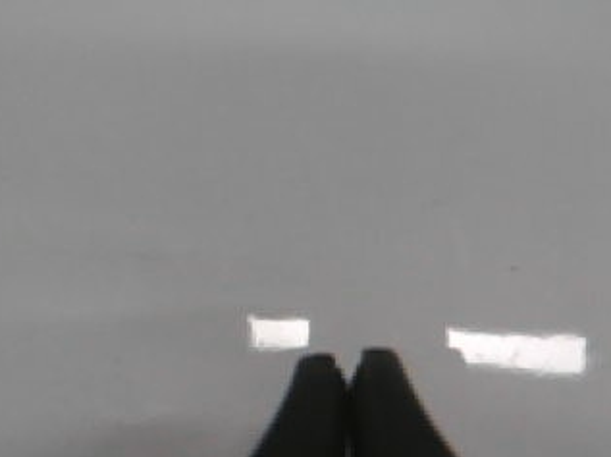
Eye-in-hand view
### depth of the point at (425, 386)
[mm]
178mm

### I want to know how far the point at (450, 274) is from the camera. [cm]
17.8cm

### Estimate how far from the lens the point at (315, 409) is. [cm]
9.9cm

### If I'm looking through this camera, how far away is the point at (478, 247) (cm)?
17.7cm

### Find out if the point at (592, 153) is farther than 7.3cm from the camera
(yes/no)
Yes

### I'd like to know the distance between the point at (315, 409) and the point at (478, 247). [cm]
8.6cm

